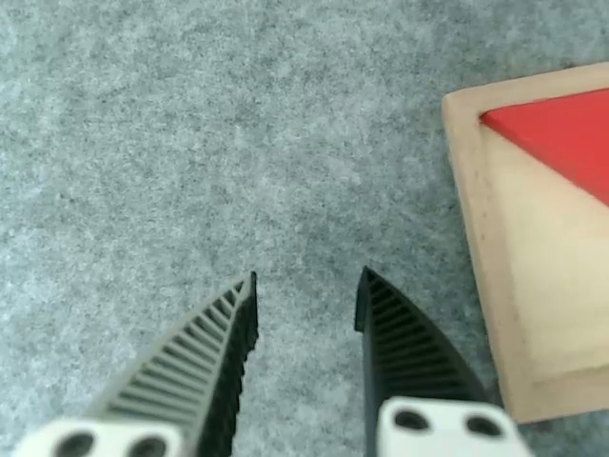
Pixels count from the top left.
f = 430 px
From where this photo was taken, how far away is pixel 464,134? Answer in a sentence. In this image, the depth of pixel 464,134 is roughly 16.3 cm.
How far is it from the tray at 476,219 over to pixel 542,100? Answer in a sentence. Taking depth into account, the tray at 476,219 and pixel 542,100 are 5.1 cm apart.
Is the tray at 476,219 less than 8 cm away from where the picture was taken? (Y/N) N
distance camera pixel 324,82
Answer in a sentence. The camera's distance to pixel 324,82 comes out to 17.5 cm.
